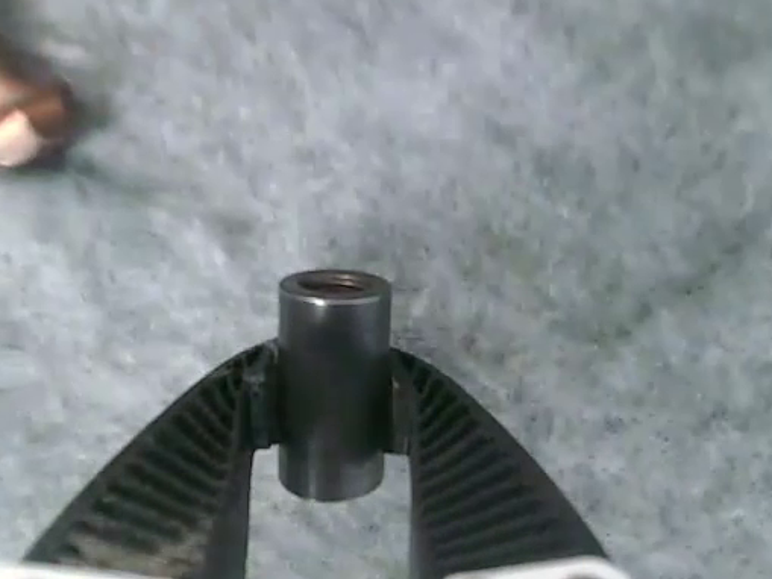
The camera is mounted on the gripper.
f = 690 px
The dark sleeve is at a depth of 0.110 metres.
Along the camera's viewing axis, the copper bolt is 0.113 metres out.
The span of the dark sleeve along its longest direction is 0.038 metres.
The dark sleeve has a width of 0.019 metres.
